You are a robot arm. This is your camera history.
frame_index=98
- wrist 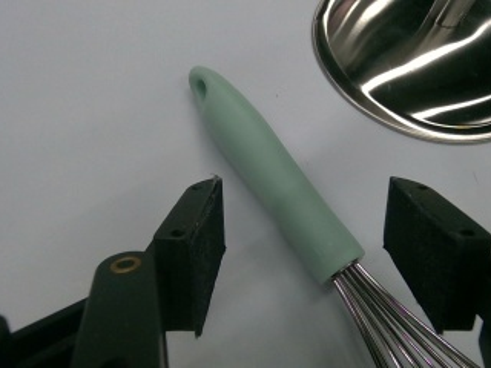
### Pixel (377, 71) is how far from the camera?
18.5 centimetres.

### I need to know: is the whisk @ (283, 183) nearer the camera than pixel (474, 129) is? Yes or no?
Yes.

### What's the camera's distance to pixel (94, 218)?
16.0 centimetres.

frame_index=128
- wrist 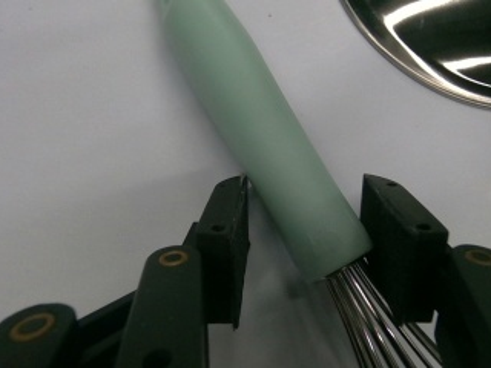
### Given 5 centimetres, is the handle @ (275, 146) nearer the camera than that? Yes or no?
No.

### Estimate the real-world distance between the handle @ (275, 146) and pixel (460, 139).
8.9 centimetres.

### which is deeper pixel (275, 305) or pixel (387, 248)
Pixel (275, 305).

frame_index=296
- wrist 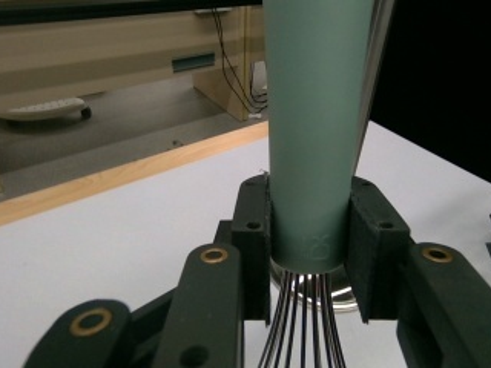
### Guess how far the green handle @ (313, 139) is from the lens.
8.1 centimetres.

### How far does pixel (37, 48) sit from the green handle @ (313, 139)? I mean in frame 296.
143.0 centimetres.

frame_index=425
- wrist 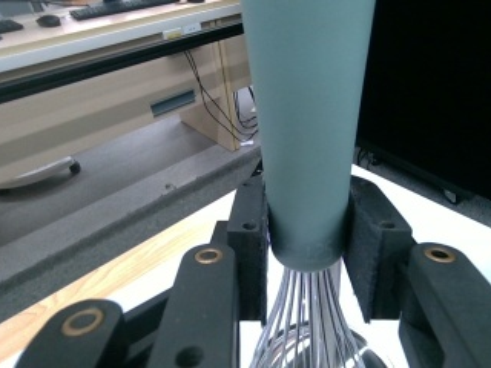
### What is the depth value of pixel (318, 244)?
9.1 centimetres.

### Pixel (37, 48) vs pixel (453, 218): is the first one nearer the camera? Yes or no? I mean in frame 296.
No.

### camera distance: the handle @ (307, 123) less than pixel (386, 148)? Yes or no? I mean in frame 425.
Yes.

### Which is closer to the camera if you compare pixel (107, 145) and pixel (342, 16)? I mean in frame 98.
Pixel (107, 145).

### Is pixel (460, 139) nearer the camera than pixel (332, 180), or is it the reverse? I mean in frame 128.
Pixel (332, 180).

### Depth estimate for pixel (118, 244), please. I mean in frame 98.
15.5 centimetres.

